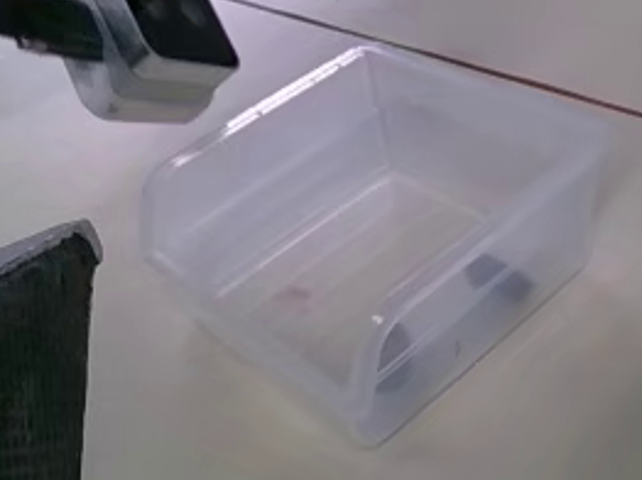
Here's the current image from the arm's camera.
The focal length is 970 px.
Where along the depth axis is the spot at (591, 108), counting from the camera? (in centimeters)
32.3 cm.
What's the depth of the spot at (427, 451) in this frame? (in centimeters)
22.9 cm.
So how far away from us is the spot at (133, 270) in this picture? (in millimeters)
291 mm.
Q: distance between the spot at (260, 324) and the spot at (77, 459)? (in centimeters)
18.6 cm.
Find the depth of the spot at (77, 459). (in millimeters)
91 mm.
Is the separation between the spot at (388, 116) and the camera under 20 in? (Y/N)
Y.
